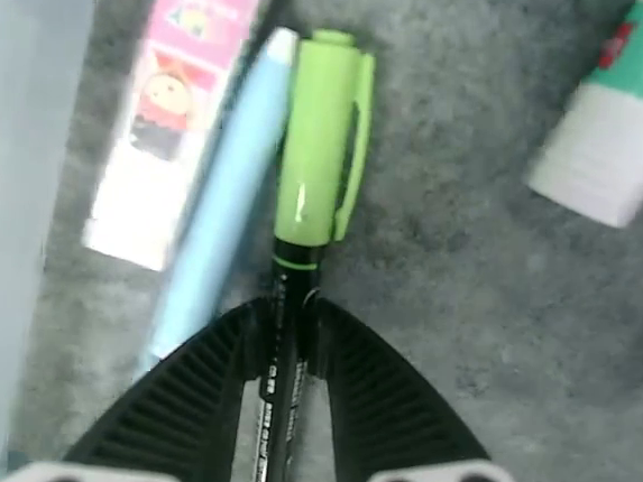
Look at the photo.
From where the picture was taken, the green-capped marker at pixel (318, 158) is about 11 cm away.
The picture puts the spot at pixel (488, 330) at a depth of 12 cm.
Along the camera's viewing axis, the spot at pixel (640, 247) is 12 cm out.
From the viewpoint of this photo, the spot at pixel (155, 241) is 11 cm away.
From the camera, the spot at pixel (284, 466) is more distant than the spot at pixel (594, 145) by 3 cm.
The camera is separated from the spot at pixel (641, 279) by 12 cm.
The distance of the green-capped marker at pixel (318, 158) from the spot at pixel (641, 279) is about 8 cm.
